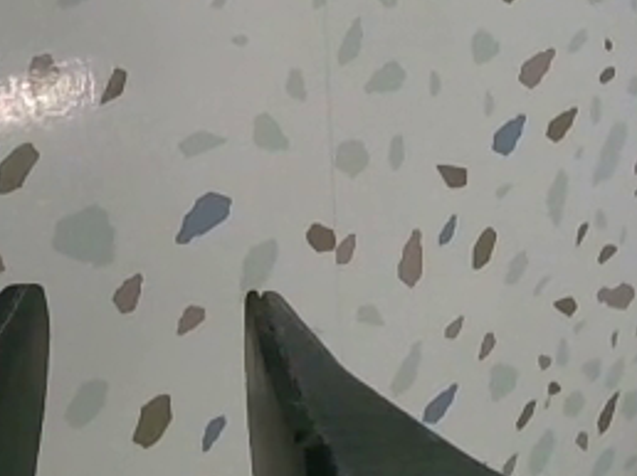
- shallower of the spot at pixel [104, 43] and the spot at pixel [8, 393]: the spot at pixel [8, 393]
- shallower of the spot at pixel [453, 368] and the spot at pixel [295, 99]: the spot at pixel [295, 99]
- shallower of the spot at pixel [134, 40] and the spot at pixel [482, 265]: the spot at pixel [134, 40]
